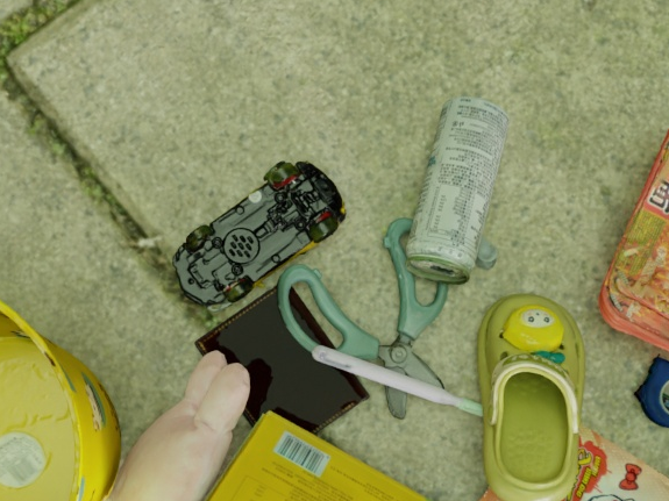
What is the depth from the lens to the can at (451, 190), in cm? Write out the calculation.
Opposite edges: (476, 98), (436, 282)
Physical size across the line of sight: about 15.5 cm
Apparent size = sqrt((476 - 436)^2 + (282 - 98)^2) = 188 px
Focal length: about 1070 px
Distance from the camera = focal length * physical size / apparent size = 1070 * 15.5 / 188 = 88.2 cm
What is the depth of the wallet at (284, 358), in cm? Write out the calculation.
Opposite edges: (241, 308), (324, 428)
Physical size across the line of sight: about 12.2 cm
Apparent size = sqrt((324 - 241)^2 + (428 - 308)^2) = 146 px
Distance from the camera = focal length * physical size / apparent size = 1070 * 12.2 / 146 = 89.4 cm
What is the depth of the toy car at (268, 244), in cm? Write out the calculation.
Opposite edges: (180, 288), (332, 180)
Physical size across the line of sight: about 15.4 cm
Apparent size = sqrt((332 - 180)^2 + (288 - 180)^2) = 186 px
Distance from the camera = focal length * physical size / apparent size = 1070 * 15.4 / 186 = 88.6 cm
